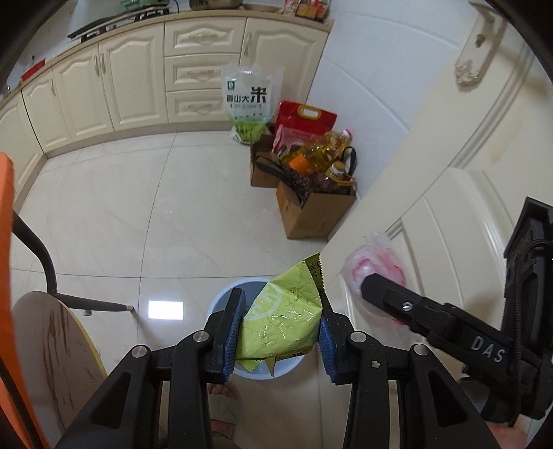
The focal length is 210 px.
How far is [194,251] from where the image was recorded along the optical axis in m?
0.84

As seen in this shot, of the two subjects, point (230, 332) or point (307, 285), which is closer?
point (230, 332)

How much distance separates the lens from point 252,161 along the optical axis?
106.8 cm

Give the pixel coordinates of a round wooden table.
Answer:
[52,352]

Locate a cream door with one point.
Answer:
(467,173)

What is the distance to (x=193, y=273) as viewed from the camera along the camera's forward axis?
0.80 m

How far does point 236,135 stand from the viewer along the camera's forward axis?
120.2 centimetres

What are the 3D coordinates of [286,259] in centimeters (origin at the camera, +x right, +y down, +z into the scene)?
(3.0, 9.6, 91.5)

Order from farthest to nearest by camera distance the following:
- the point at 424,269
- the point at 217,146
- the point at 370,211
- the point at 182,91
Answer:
the point at 217,146, the point at 182,91, the point at 370,211, the point at 424,269

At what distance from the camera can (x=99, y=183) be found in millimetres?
881

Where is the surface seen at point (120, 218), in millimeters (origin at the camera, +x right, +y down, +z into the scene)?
(-736, -85, 830)

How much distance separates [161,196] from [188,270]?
16.05 inches

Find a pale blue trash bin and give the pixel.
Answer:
[221,297]

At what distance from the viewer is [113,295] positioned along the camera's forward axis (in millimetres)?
669

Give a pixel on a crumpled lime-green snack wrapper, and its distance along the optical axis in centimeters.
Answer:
[283,323], 9.7 centimeters

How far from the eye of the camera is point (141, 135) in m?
1.07

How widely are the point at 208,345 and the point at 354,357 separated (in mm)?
54

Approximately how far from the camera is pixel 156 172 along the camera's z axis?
3.254 ft

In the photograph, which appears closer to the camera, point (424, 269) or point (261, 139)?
point (424, 269)

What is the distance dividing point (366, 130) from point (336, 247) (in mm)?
413

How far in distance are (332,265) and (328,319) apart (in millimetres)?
586

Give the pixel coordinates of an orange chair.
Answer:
(7,214)
